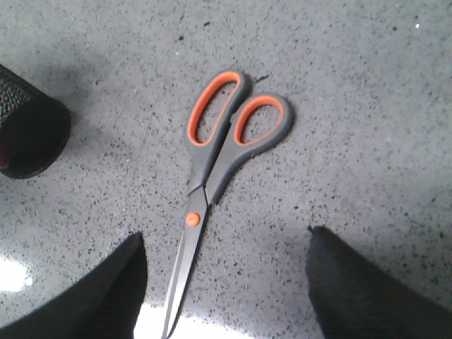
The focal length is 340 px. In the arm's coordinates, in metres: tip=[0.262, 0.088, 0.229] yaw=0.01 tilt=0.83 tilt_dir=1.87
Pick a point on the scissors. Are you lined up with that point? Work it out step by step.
Scissors: pixel (217, 157)
Going straight down, the gripper lands at: (286, 283)
Offset right in the image: about -0.041 m
Offset up in the image: about 0.089 m
Image right, in the arm's axes = (cos(yaw), sin(yaw)) = (cos(0.01), sin(0.01)) = (1.000, 0.010)
Image up, in the arm's axes = (-sin(yaw), cos(yaw)) = (-0.010, 1.000)
Move = offset right * image right + offset up * image up = -0.041 * (1.000, 0.010) + 0.089 * (-0.010, 1.000) = (-0.042, 0.089) m
New position = tip + move = (0.262, 0.088) + (-0.042, 0.089) = (0.220, 0.177) m
Length of the move = sqrt((-0.042)^2 + 0.089^2) = 0.098 m
Lined up (within 0.02 m)? 0.098 >= 0.02, so no
